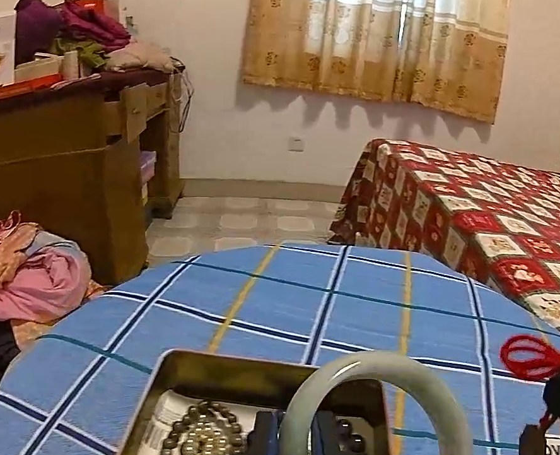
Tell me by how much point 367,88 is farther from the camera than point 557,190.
84.5 centimetres

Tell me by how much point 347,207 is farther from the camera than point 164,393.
131.0 centimetres

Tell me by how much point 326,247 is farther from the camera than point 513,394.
20.7 centimetres

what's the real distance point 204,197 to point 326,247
193.1 centimetres

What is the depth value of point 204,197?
232.5 centimetres

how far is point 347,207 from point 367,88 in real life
88.3 centimetres

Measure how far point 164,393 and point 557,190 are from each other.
149.2 centimetres

